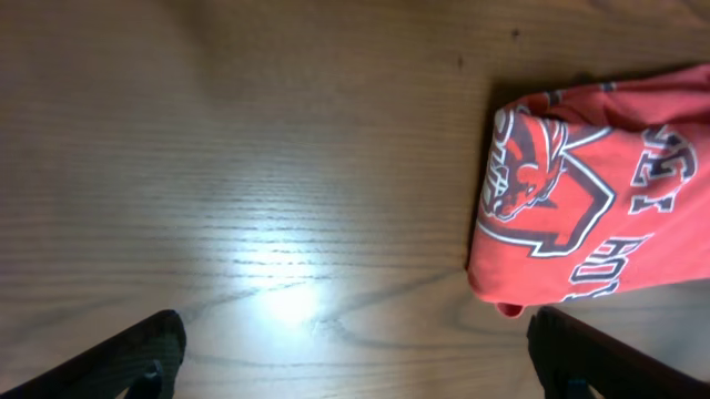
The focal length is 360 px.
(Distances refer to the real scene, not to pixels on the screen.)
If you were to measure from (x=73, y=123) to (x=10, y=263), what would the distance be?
85mm

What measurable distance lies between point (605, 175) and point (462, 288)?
0.411ft

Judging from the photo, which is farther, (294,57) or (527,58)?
(527,58)

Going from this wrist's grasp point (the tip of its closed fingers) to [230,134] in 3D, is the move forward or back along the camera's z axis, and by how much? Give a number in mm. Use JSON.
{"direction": "forward", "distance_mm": 97}

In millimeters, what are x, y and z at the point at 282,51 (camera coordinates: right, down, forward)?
(-39, -76, 184)

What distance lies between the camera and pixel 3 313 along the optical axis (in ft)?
0.640

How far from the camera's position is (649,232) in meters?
0.233

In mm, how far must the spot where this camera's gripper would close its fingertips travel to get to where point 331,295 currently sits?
157

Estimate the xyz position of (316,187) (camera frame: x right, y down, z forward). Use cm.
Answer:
(-2.5, -0.8, 21.6)

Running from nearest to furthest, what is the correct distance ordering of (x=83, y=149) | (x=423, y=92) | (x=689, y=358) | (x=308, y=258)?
(x=83, y=149) < (x=423, y=92) < (x=308, y=258) < (x=689, y=358)

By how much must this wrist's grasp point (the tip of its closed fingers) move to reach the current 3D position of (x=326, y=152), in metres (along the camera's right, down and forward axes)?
(-0.017, -0.062, 0.114)

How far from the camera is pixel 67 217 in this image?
0.608 ft

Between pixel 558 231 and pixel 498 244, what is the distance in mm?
37

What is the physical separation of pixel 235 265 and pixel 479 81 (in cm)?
18.7

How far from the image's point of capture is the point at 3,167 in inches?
6.71

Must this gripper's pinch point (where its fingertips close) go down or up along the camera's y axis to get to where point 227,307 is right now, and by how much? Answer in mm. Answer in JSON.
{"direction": "down", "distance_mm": 35}

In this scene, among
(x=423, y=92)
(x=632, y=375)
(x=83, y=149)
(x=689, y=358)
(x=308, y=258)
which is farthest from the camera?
(x=689, y=358)

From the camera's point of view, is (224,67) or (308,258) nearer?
(224,67)

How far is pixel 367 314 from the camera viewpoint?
263mm

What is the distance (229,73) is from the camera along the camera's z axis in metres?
0.181

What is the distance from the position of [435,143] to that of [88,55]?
0.609 ft

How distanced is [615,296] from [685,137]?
0.571 ft

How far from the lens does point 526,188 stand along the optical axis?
0.209 meters

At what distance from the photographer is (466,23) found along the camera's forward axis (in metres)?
0.203

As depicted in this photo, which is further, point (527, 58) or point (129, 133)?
point (527, 58)

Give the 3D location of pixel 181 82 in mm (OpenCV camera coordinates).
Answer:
(-87, -58, 177)

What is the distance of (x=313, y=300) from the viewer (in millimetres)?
246
